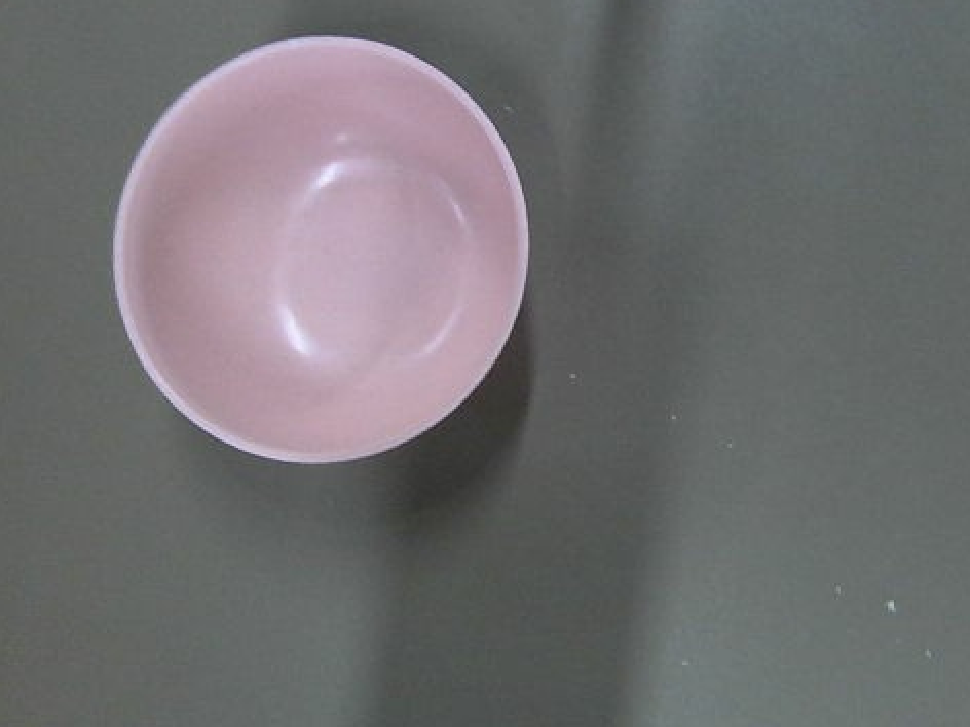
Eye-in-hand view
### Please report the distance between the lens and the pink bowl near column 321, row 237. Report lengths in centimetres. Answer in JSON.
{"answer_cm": 35.5}

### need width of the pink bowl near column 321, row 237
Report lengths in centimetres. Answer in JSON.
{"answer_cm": 13.3}

